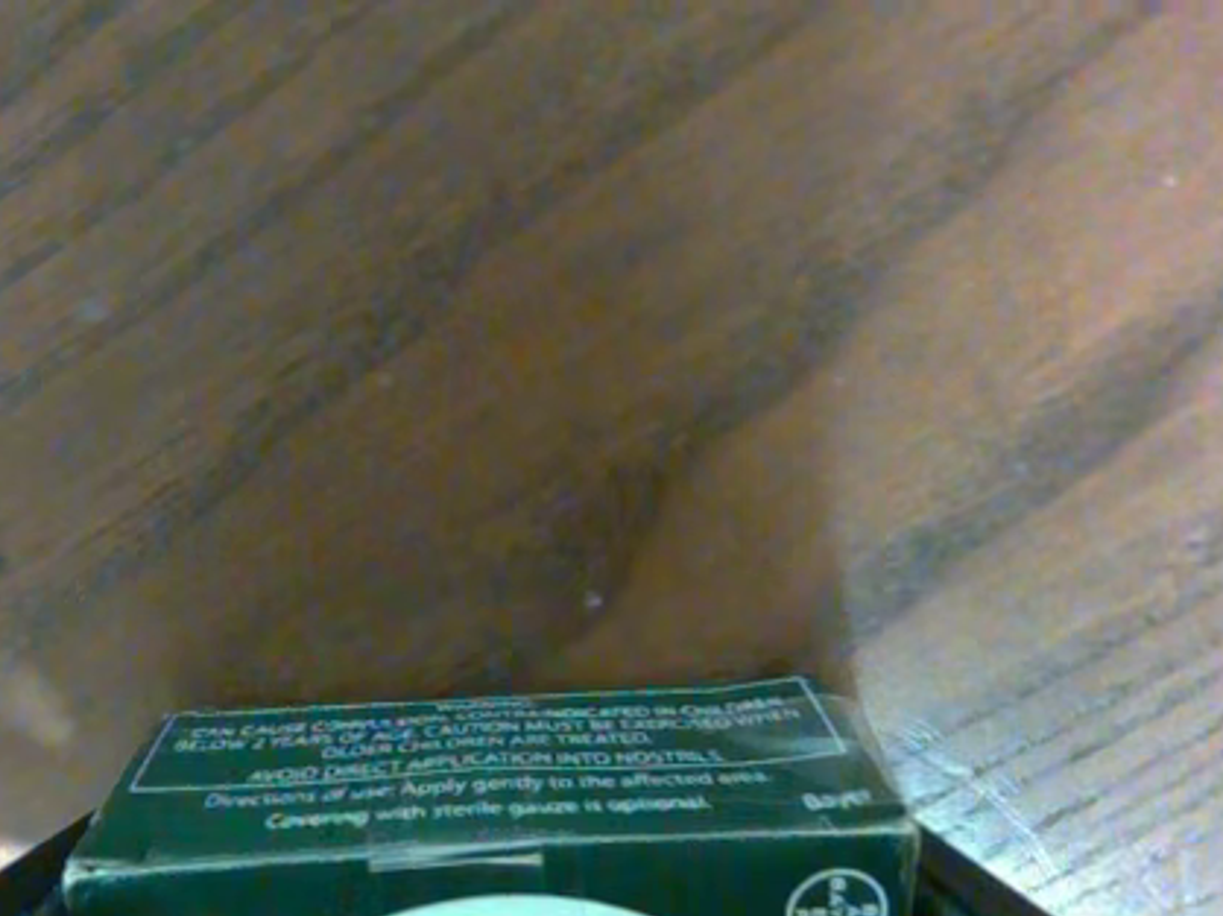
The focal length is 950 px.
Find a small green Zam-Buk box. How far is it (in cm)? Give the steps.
Pixel: (595, 873)
Endpoints: (68, 866), (914, 866)
Apparent span = 914 − 68 = 846 px
Real span ≈ 6.2 cm
Distance = focal length × real span ÷ apparent span = 950 × 6.2 ÷ 846 = 7.0 cm
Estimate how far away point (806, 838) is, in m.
0.069
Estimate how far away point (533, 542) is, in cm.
8.9
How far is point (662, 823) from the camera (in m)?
0.071
